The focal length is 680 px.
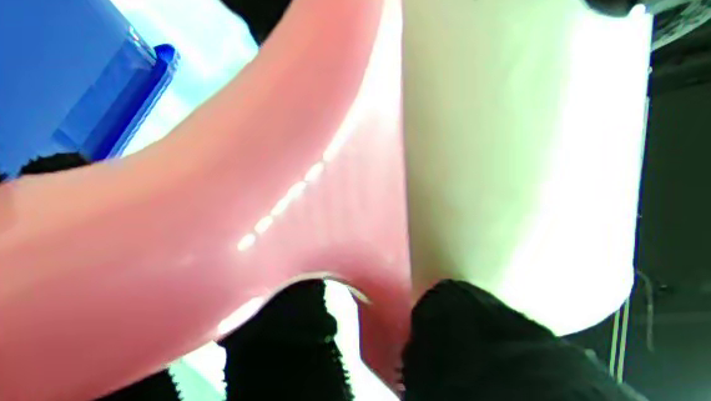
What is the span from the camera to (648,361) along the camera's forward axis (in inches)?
106.11

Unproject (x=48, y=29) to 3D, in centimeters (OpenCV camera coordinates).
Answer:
(-11.7, -6.7, 24.8)

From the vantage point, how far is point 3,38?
22.9cm

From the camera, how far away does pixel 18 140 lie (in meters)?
0.225

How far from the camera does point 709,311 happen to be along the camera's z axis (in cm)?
269.7

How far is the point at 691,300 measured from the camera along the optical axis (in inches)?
107.98

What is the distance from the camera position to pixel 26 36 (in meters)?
0.239

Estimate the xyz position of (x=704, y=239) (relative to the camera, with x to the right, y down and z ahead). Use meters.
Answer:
(1.217, 0.152, 2.839)

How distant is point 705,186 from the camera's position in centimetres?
294.7

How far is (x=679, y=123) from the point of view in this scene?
3.143 meters

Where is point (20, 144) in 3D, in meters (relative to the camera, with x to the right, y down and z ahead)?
(-0.118, -0.021, 0.225)

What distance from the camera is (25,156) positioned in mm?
225
